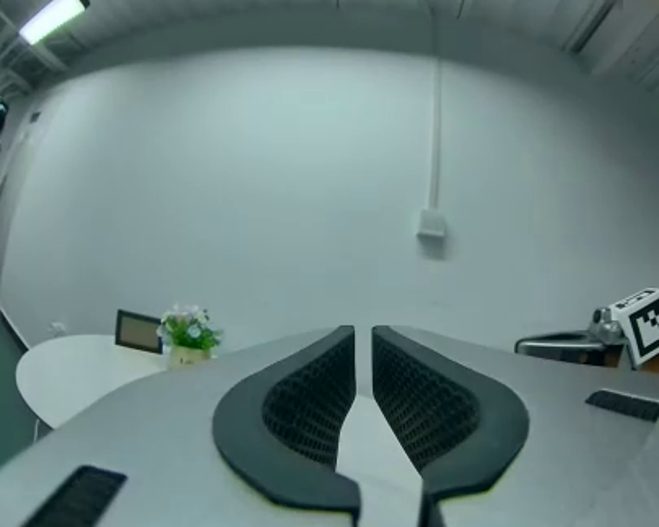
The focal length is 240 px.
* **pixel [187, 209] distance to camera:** 95.8 cm.
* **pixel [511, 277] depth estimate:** 75.7 cm.
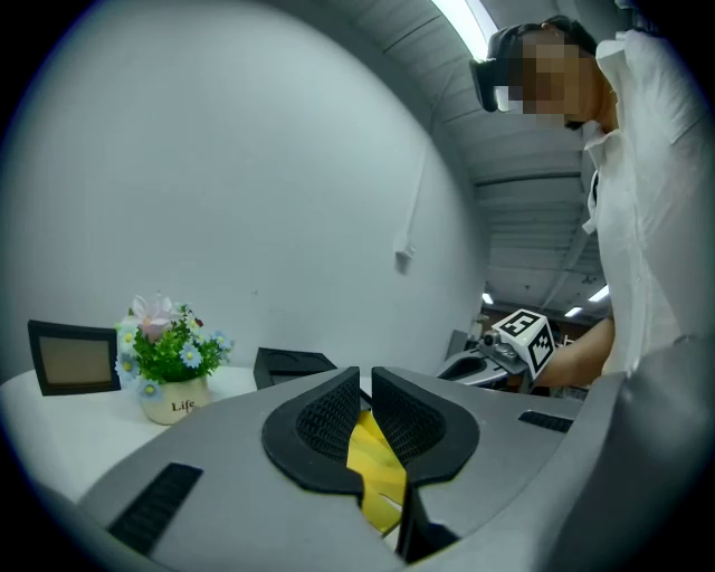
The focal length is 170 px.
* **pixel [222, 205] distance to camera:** 33.2 cm.
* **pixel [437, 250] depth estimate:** 100.7 cm.
